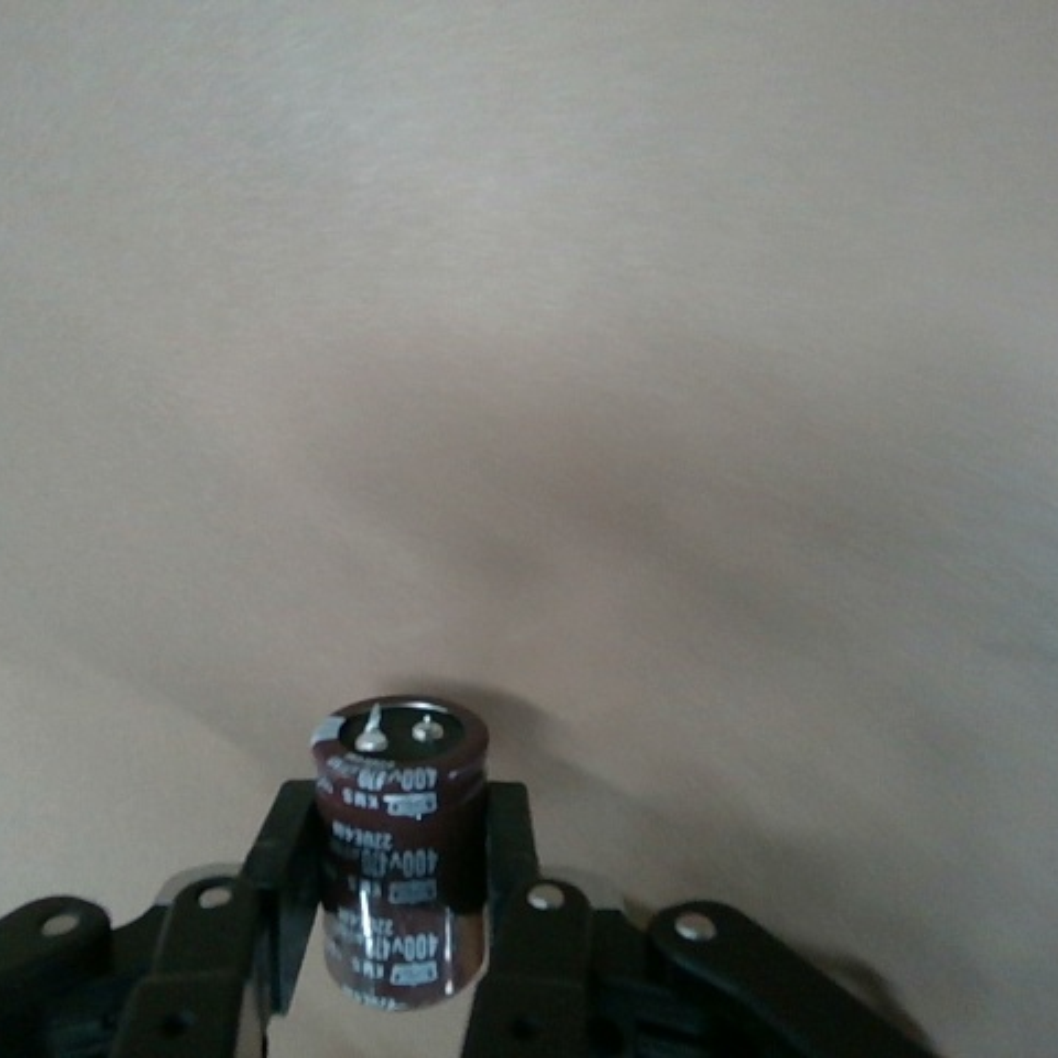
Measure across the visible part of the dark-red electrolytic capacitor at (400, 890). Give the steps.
Actual span: about 5.2 cm
Edge pixels: (400, 697), (400, 1008)
Apparent span = 1008 - 697 = 311 px
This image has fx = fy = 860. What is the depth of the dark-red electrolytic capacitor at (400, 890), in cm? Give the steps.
Distance from the camera = focal length * actual span / apparent span = 860 * 5.2 / 311 = 14.4 cm
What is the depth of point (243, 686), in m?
0.184
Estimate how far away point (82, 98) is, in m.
0.160
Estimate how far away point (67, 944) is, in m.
0.107
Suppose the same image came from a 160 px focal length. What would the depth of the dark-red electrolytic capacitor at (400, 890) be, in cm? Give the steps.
Distance from the camera = focal length * actual span / apparent span = 160 * 5.2 / 311 = 2.7 cm
